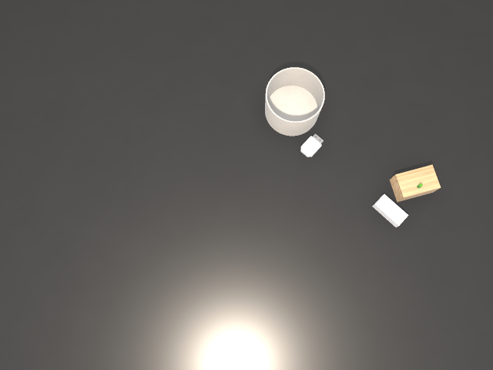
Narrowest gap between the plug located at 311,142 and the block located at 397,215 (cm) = 13.8
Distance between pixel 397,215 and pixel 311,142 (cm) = 19.5
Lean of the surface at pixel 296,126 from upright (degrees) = 1
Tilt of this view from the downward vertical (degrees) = 13
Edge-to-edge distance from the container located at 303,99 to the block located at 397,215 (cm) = 17.6
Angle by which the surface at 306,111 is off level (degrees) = 0
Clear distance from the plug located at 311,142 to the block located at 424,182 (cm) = 13.6
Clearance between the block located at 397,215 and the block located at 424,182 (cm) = 1.1
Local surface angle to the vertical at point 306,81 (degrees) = 1
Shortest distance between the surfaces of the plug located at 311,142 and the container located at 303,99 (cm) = 1.2
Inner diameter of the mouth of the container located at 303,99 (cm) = 9.7
